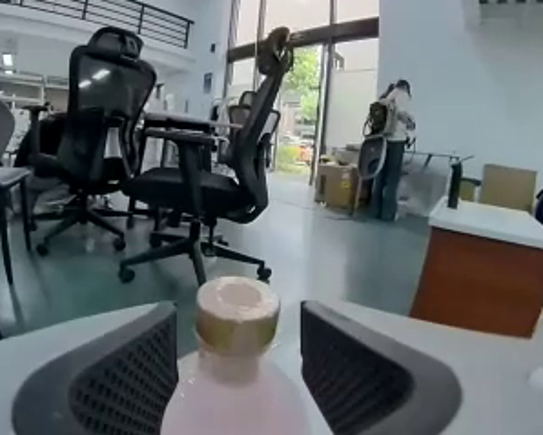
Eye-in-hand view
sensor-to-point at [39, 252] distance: 1.11 meters.
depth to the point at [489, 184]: 2.83 meters.
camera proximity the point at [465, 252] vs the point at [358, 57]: The point at [465, 252].
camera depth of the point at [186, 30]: 5.62 meters.
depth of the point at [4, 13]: 2.52 meters.
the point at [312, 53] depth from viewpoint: 4.46 meters.
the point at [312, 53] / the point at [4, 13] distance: 5.56 meters.
